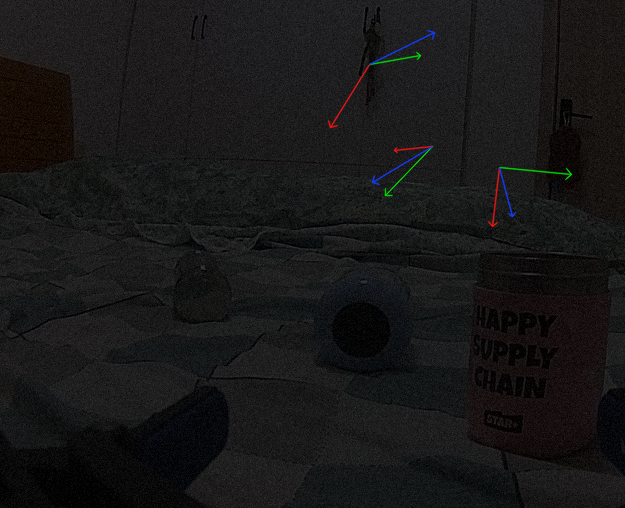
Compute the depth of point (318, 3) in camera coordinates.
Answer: Its depth is about 8.0 feet.
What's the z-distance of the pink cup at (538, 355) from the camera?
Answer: Roughly 0.9 feet.
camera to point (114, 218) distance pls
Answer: 4.5 feet or so.
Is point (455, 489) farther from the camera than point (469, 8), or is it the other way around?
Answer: Point (469, 8) is the more distant one.
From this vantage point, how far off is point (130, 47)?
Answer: 9.1 feet from the camera.
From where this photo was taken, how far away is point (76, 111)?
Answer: Depth: 8.2 feet.
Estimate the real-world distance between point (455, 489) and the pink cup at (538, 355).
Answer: They're about 0.3 feet apart.
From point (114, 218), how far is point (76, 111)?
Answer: Roughly 4.6 feet.
